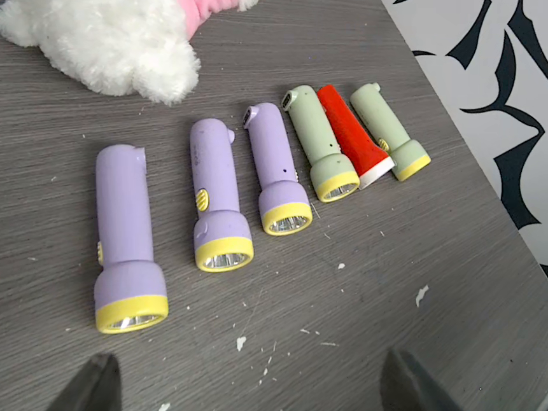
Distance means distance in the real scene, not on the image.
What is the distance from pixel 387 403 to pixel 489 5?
77.5 centimetres

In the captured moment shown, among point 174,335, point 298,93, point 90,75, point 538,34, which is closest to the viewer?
point 90,75

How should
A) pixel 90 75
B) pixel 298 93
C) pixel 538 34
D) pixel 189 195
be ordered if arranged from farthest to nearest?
pixel 538 34
pixel 298 93
pixel 189 195
pixel 90 75

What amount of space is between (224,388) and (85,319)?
0.363 ft

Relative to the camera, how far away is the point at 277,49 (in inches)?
20.74

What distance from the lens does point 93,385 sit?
0.085 meters

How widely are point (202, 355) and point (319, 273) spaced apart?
14.2 cm

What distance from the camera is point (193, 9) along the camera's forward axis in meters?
0.352

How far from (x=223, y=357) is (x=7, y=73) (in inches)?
10.45

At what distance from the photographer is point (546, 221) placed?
0.726 meters

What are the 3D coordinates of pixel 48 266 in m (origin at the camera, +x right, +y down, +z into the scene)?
(-0.153, 0.037, 0.287)

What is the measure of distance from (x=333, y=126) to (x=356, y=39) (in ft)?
0.790

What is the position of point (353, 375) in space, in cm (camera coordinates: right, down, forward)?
(6.7, 13.3, 40.2)

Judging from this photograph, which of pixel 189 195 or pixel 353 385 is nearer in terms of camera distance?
pixel 189 195

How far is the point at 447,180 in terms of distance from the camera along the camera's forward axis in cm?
63.1

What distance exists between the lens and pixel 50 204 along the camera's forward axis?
0.300 metres

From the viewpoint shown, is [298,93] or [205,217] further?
[298,93]

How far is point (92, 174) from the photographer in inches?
12.84

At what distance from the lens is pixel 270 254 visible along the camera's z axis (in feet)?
1.309

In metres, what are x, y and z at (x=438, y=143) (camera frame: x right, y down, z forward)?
(0.247, -0.093, 0.661)

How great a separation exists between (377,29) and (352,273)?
43.7 centimetres

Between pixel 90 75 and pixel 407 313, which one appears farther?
pixel 407 313

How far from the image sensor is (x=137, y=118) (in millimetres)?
368
